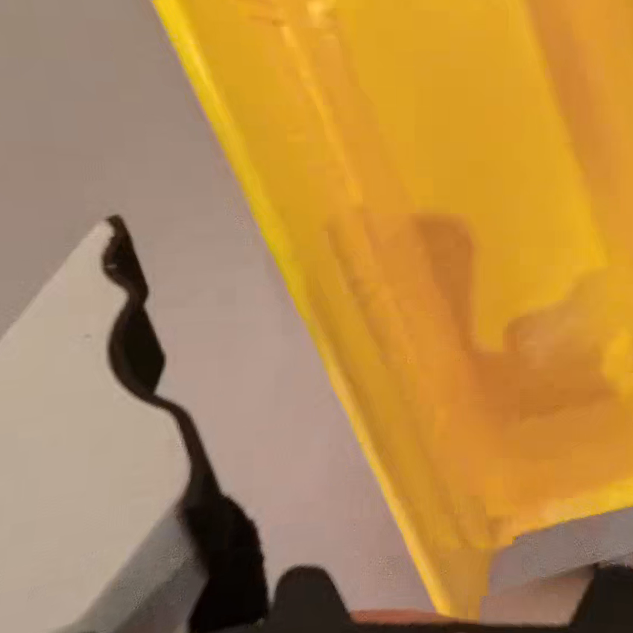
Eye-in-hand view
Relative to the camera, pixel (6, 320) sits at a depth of 35.8 cm.
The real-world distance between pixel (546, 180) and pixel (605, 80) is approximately 5.6 cm.
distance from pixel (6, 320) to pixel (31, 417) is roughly 28.9 cm
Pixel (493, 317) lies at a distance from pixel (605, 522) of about 17.1 cm.
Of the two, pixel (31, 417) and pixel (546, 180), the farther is pixel (546, 180).
